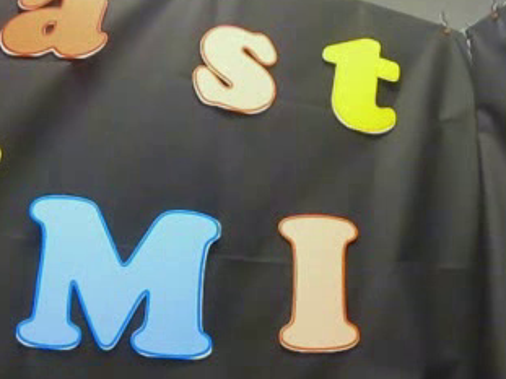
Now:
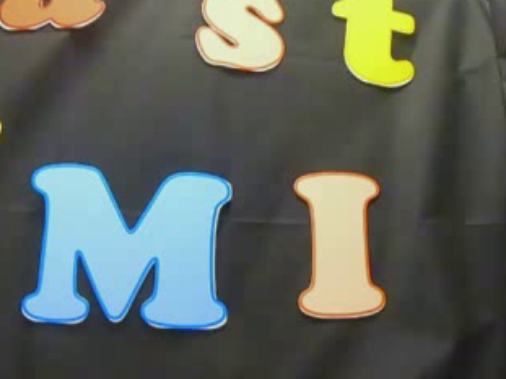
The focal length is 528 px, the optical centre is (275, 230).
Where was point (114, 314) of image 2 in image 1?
[105, 342]
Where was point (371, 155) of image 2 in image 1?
[352, 199]
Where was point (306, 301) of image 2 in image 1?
[286, 336]
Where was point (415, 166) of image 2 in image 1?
[393, 211]
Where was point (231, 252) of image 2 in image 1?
[218, 288]
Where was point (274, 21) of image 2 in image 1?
[268, 64]
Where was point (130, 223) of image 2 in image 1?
[124, 256]
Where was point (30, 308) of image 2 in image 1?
[23, 333]
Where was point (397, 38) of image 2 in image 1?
[383, 85]
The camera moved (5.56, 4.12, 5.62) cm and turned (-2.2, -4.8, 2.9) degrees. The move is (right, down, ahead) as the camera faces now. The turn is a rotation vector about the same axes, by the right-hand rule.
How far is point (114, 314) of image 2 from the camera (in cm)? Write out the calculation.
Match in image 1: (105, 342)
Lens distortion: too large to triangulate
Estimated depth ≈ 82.6 cm
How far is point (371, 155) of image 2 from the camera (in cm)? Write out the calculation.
Match in image 1: (352, 199)
Lens distortion: too large to triangulate
Estimated depth ≈ 99.8 cm
